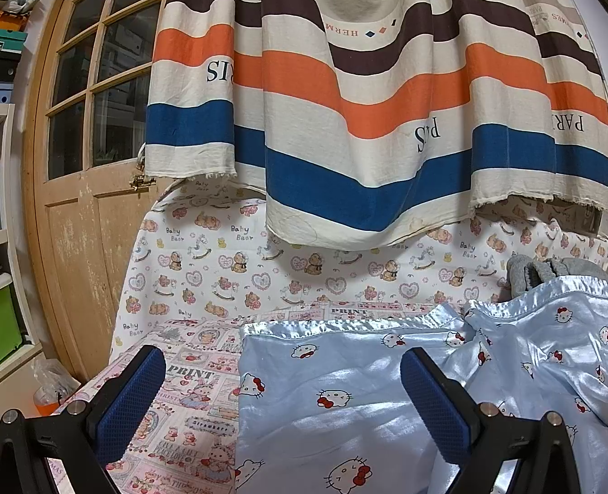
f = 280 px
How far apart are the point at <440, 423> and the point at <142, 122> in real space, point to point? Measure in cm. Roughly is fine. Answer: 85
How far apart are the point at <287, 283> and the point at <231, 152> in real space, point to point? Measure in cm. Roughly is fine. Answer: 23
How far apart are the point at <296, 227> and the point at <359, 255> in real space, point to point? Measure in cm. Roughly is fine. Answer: 14
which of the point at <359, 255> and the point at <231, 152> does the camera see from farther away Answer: point at <359, 255>
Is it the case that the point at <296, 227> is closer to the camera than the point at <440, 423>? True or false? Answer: false
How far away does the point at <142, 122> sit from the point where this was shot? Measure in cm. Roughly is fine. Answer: 63
